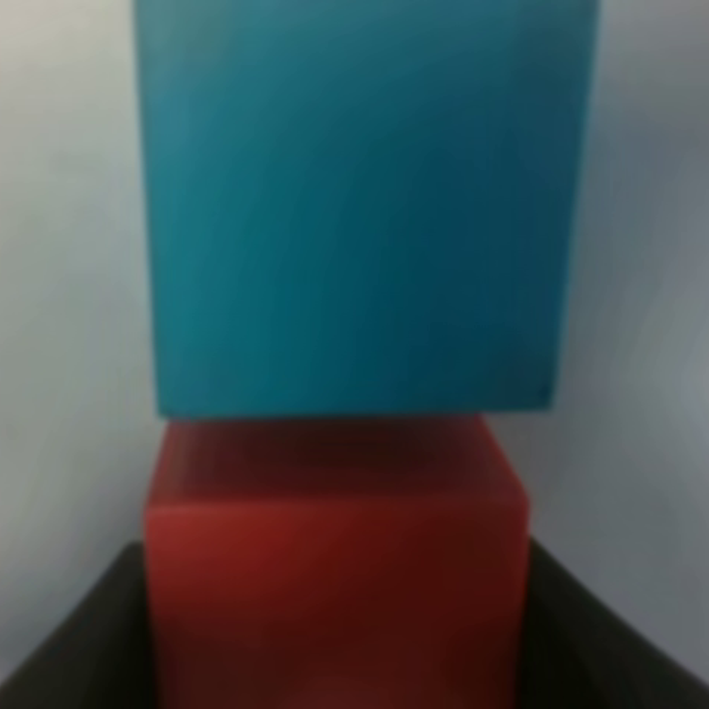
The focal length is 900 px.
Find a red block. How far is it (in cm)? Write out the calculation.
Location: (337, 562)
Edges: (145, 562), (528, 562)
Apparent size = 528 - 145 = 383 px
Real size ≈ 4.1 cm
Distance = focal length * real size / apparent size = 900 * 4.1 / 383 = 9.6 cm
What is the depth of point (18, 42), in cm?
12.1
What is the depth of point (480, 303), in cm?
9.0
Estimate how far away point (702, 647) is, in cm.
9.0
